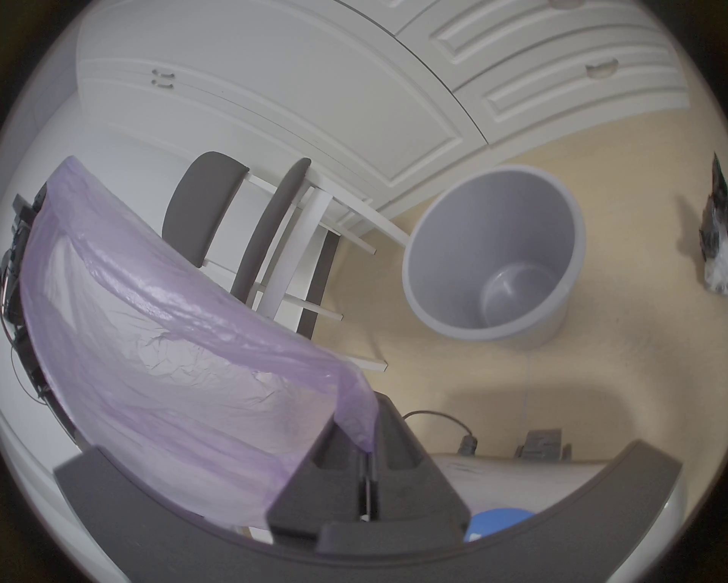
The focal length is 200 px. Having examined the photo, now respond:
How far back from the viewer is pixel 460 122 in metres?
0.378

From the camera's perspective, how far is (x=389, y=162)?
1.847 ft

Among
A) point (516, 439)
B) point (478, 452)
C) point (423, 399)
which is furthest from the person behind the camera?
point (423, 399)

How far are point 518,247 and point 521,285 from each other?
0.267 ft

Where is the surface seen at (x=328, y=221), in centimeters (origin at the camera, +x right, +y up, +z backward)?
(-13.8, 27.9, -73.9)

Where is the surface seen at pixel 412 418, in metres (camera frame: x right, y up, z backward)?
(0.121, -0.307, -0.424)

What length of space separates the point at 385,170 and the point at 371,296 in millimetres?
457

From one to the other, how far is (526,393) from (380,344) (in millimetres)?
423

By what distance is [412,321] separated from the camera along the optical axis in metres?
0.545

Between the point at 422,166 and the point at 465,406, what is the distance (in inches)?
26.28

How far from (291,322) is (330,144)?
850 millimetres

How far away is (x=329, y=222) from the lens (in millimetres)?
742

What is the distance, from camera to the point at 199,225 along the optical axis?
20.12 inches

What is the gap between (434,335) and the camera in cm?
47.2

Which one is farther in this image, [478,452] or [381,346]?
[381,346]

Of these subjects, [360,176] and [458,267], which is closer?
[458,267]

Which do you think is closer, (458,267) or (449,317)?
(449,317)

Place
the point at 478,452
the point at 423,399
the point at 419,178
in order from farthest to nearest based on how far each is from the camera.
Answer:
the point at 419,178 → the point at 423,399 → the point at 478,452

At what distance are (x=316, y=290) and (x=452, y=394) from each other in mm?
929

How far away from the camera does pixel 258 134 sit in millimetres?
501

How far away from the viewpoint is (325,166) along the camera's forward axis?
2.035 feet

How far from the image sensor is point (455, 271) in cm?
34.4

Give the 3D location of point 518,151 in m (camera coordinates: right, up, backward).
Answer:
(0.444, 0.404, -0.392)
